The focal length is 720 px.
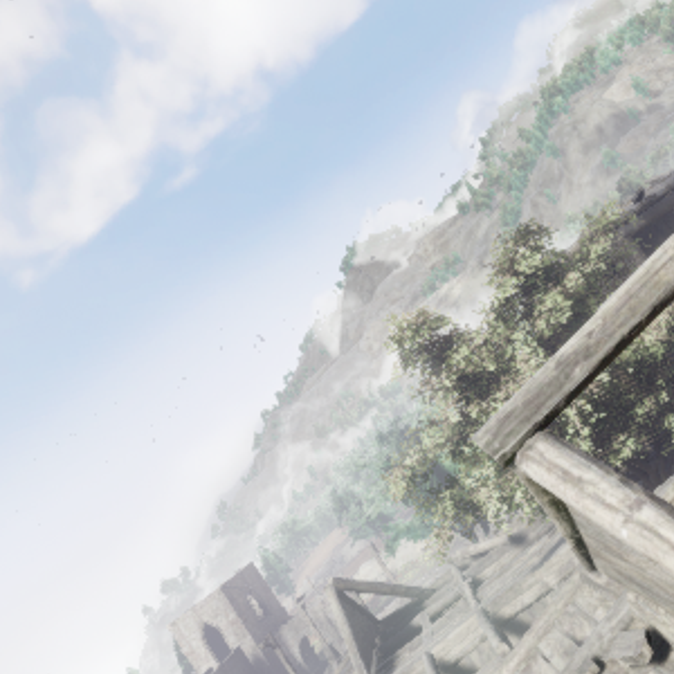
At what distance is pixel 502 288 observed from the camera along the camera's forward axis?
1931cm

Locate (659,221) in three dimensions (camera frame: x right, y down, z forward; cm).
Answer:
(1256, -451, 2703)

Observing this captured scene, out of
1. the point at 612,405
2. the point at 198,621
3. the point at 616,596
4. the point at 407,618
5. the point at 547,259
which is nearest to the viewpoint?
the point at 616,596

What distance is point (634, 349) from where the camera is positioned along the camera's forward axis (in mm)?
16433

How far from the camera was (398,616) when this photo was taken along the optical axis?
1297 inches

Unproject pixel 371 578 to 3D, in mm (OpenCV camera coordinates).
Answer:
(3987, 25157, 76996)

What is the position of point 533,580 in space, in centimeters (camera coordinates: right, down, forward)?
(665, 807, 2419)

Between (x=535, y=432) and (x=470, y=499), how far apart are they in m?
15.4

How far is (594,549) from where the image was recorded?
8.75 metres

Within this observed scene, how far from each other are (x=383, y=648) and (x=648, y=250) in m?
18.6

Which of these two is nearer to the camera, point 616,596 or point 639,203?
point 616,596

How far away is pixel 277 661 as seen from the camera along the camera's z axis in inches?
2310

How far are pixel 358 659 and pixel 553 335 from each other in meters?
13.7

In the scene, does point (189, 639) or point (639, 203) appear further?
point (189, 639)

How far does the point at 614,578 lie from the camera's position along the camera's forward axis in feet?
30.7

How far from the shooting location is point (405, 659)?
2613 cm

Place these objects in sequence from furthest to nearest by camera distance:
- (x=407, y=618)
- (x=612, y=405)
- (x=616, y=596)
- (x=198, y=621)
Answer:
(x=198, y=621)
(x=407, y=618)
(x=612, y=405)
(x=616, y=596)

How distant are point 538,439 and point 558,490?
63 centimetres

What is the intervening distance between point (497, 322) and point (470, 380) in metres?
2.02

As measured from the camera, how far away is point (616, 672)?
27.1 feet

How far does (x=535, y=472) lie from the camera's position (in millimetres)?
6604

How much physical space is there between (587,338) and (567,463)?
1334 mm
